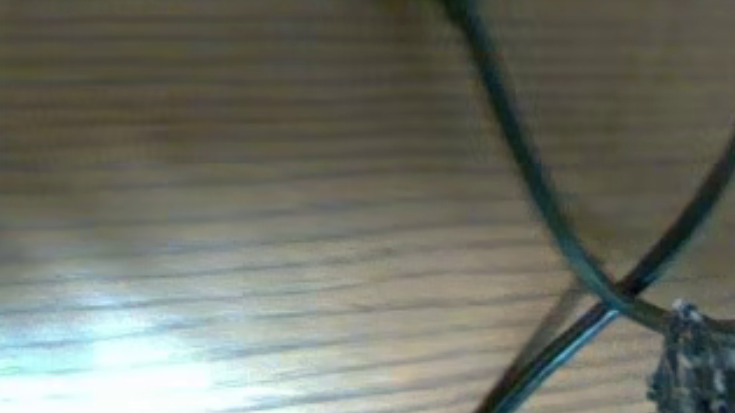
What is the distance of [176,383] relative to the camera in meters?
0.145

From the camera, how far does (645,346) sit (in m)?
0.179

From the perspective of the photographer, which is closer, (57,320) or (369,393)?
(57,320)

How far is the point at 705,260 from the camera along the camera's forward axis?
0.181 meters

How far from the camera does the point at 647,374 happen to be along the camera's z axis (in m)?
0.180

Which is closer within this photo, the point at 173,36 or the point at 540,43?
the point at 173,36

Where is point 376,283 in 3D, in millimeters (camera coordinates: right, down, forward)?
(2, 15, 156)

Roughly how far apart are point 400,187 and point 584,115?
45 millimetres

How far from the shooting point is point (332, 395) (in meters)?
0.155

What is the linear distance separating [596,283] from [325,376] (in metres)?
0.063

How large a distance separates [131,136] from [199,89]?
1.5 centimetres

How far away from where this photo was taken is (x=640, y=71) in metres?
0.170

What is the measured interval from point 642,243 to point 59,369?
0.411 ft

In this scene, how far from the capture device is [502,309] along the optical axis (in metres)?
0.166

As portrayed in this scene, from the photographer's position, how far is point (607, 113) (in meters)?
0.168

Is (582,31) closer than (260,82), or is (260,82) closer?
(260,82)

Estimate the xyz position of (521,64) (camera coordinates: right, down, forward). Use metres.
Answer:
(0.032, -0.030, 0.160)

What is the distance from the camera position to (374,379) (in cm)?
15.8

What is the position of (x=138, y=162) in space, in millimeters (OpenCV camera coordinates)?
(-42, -8, 137)

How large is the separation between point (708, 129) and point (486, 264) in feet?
0.204

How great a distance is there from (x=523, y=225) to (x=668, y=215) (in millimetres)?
37
